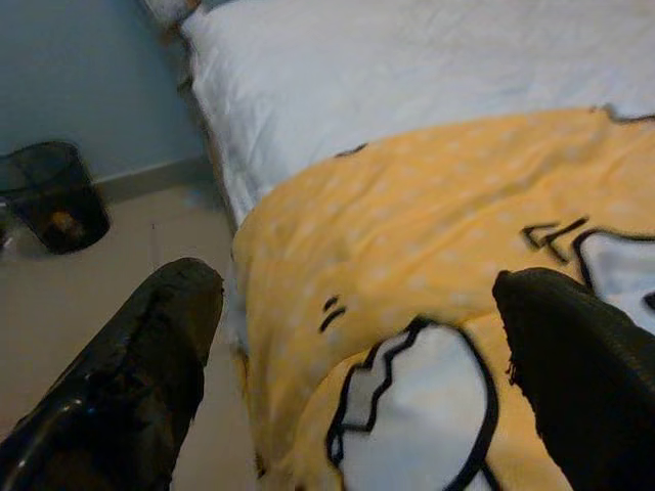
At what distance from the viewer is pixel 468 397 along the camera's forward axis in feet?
0.643

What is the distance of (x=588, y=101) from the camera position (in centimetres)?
41.8

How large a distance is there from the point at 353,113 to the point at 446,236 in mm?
246

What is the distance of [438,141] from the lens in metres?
0.355

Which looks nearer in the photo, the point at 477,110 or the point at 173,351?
the point at 173,351

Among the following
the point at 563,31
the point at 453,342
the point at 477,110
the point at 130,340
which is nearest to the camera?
the point at 130,340

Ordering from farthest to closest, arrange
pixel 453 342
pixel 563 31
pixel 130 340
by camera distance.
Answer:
1. pixel 563 31
2. pixel 453 342
3. pixel 130 340

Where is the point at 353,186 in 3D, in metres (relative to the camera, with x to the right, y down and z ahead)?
(0.021, -0.046, 0.338)

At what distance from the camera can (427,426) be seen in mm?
197

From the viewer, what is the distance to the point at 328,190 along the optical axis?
0.349m

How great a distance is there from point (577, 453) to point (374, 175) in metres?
0.282

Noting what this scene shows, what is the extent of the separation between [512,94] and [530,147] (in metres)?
0.156

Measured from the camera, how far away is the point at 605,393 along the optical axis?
65 millimetres

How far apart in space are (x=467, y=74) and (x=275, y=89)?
9.64 inches

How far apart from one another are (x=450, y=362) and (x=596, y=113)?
272mm

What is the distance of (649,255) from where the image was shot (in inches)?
8.59

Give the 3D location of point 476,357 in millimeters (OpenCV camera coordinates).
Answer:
(74, 57, 207)

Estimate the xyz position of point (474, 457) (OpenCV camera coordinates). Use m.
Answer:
(0.064, 0.093, 0.180)

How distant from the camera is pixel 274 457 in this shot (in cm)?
29.7

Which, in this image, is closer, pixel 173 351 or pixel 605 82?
pixel 173 351

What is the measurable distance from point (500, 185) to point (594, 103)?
8.32 inches

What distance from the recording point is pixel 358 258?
0.912ft

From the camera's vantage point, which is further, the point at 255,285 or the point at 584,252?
the point at 255,285
